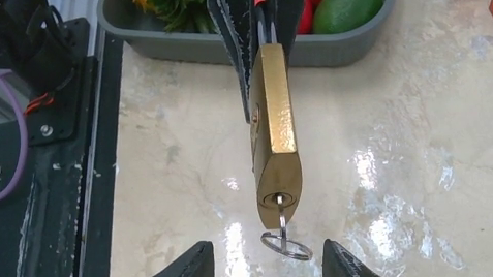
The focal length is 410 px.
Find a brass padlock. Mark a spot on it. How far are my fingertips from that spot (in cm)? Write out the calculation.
Where the fingertips would meet: pixel (266, 249), depth ≈ 14.9 cm
Brass padlock: pixel (277, 165), depth ≈ 14.0 cm
Forward = object depth - fingertip depth = 14.0 - 14.9 = -0.9 cm
Right of the fingertips ≈ 0.4 cm
Down from the fingertips ≈ -3.0 cm
Straight-line distance = √(forward² + right² + down²) = √((-0.9)² + 0.4² + (-3.0)²) = 3.2 cm
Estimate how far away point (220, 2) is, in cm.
19.0
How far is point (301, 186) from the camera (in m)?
0.15
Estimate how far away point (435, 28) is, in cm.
44.8
